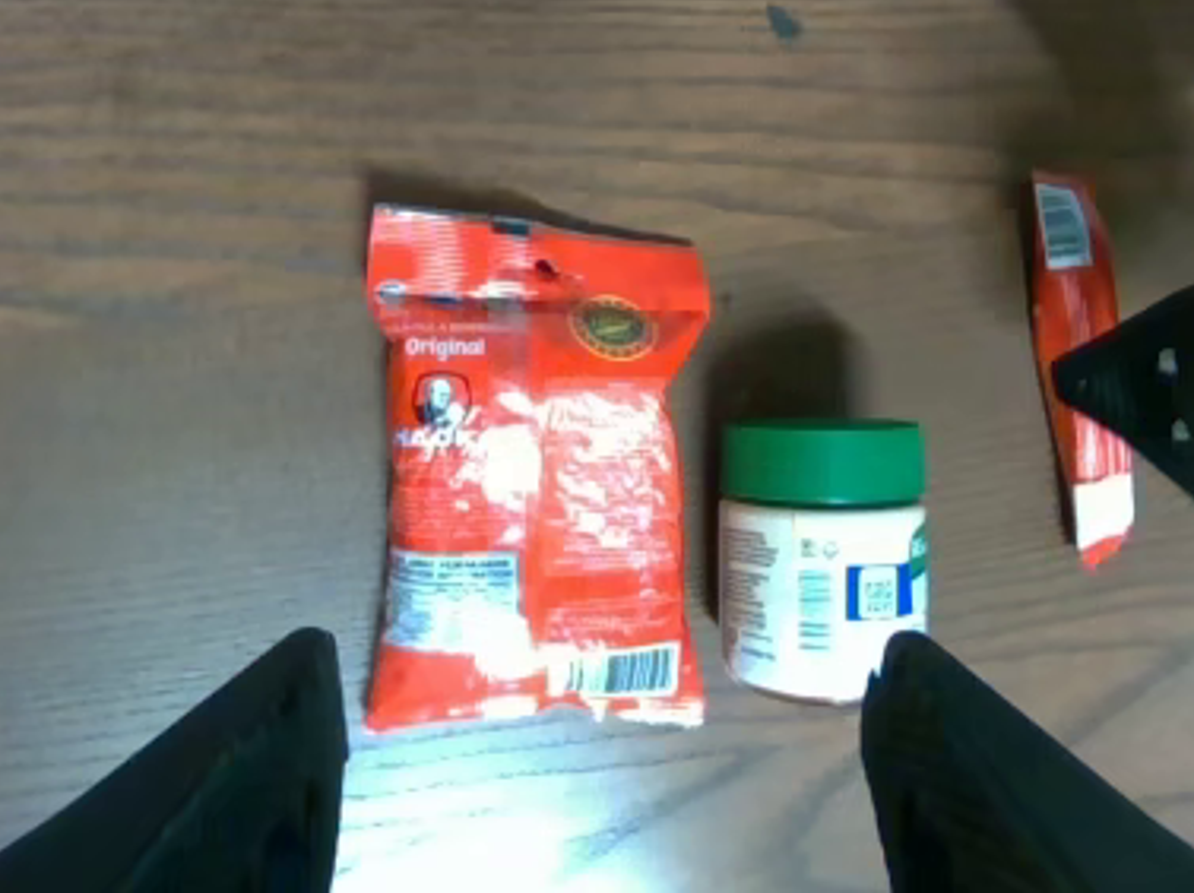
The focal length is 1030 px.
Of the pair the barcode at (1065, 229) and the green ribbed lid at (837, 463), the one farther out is the barcode.
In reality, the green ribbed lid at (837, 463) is 1 inch wide.
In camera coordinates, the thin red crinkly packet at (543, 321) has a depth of 13 inches.
